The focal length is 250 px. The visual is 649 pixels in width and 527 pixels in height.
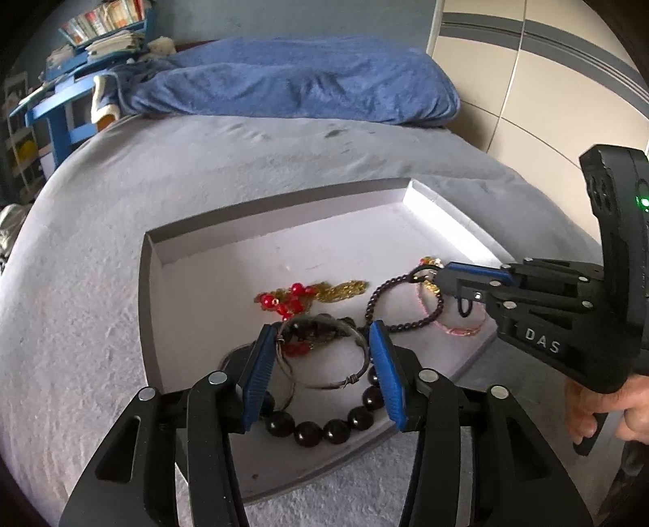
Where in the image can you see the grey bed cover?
[81, 264]

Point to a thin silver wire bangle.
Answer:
(325, 357)

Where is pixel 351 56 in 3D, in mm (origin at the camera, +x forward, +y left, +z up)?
(726, -105, 845)

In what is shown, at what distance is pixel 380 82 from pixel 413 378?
98.0 cm

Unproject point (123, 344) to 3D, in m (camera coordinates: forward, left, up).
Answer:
(0.128, 0.142, -0.054)

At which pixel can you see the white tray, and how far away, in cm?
(284, 215), 22.3 cm

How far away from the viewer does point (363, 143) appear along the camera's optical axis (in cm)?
49.2

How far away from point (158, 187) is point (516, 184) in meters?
0.826

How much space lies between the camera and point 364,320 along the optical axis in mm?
173

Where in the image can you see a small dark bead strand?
(402, 308)

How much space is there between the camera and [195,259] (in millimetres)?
191

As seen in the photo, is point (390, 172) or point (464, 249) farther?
point (390, 172)

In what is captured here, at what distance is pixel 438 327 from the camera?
0.573ft

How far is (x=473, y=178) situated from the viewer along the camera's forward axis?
470mm

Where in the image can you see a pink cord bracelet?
(458, 330)

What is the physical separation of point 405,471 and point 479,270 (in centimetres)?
13.7

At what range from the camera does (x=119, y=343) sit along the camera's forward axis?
12.7 centimetres

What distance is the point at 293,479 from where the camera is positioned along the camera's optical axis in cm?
9.4

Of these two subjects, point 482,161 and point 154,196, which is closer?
point 154,196

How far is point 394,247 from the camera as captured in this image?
0.772 ft

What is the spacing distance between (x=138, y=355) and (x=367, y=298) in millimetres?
173

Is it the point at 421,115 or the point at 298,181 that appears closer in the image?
the point at 298,181

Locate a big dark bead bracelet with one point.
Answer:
(327, 429)
